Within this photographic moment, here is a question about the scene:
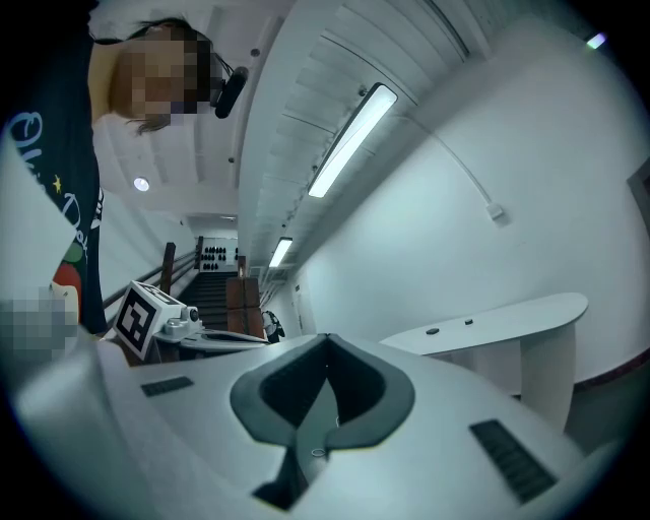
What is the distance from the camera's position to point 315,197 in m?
2.109

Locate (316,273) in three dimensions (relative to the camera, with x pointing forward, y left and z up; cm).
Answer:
(285.6, 25.5, -29.2)

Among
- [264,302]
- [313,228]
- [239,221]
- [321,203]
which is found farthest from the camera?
[264,302]

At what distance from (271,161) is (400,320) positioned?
209.7 centimetres

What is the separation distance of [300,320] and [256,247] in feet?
6.741

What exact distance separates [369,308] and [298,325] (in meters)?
2.686

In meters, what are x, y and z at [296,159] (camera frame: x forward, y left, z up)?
(1.497, 0.372, 1.078)

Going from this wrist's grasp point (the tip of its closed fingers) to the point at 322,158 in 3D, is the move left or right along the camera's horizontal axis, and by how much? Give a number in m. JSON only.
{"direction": "left", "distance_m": 0.079}

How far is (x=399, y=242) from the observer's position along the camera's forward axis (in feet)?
4.498

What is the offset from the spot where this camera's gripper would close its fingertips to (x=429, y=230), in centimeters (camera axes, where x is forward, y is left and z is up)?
(101.4, -81.7, 28.4)

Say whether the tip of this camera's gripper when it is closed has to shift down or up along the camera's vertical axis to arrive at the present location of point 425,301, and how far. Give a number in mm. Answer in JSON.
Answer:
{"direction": "down", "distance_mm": 307}

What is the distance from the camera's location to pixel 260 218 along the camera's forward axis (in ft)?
7.379

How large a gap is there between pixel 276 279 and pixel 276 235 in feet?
6.757

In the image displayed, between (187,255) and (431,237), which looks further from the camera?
(187,255)

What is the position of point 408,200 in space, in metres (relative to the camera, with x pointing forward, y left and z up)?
(1.265, -0.718, 0.526)

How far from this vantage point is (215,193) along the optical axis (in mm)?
4154

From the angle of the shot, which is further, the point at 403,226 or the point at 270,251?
the point at 270,251

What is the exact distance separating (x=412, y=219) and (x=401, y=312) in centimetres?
86.1

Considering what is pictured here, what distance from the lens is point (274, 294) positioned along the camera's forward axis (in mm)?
5169

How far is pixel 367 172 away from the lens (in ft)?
5.571

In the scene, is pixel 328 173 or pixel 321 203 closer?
pixel 328 173

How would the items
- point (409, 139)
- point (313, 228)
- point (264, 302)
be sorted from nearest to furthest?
point (409, 139) < point (313, 228) < point (264, 302)

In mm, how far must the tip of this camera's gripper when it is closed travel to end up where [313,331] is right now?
3288

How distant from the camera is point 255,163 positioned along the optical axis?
1.176 m

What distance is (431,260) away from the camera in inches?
43.72

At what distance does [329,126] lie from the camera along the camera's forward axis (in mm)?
1220

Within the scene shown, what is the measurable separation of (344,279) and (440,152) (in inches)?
70.46
